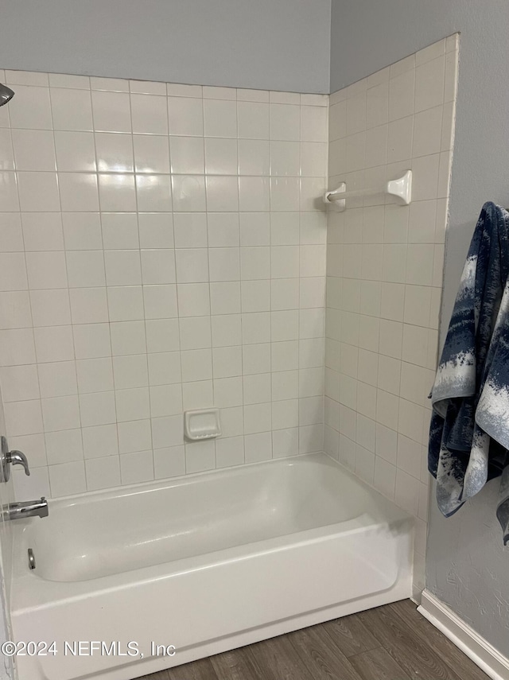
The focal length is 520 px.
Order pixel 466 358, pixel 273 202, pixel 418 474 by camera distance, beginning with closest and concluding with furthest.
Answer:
pixel 466 358 < pixel 418 474 < pixel 273 202

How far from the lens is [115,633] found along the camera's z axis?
165 centimetres

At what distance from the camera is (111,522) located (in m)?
2.21

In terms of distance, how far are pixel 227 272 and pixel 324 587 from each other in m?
1.31

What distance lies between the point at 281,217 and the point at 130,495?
4.50 ft

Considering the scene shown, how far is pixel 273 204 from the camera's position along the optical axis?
232 cm

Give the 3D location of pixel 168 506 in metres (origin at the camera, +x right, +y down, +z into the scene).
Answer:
(-0.38, 0.73, 2.30)

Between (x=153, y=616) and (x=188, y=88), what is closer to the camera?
(x=153, y=616)

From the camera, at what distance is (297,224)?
2.37 metres

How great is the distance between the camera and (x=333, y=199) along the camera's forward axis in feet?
7.27

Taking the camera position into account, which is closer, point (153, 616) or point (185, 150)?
point (153, 616)

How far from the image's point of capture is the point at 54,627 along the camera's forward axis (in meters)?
1.60

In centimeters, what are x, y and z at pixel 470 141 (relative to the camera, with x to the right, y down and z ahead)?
(66, -61, 161)

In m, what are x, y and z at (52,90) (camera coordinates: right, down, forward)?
(-0.75, -0.92, 1.94)

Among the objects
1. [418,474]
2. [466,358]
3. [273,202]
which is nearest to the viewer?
[466,358]

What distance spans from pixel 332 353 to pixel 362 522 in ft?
2.66

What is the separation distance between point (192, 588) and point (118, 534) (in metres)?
0.62

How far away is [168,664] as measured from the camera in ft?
5.74

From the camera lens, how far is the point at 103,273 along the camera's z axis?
2.11 metres

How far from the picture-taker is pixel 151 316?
7.24ft

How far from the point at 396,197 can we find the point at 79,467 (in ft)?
5.46

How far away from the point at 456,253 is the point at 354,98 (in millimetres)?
866

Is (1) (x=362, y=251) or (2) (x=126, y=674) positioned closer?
(2) (x=126, y=674)
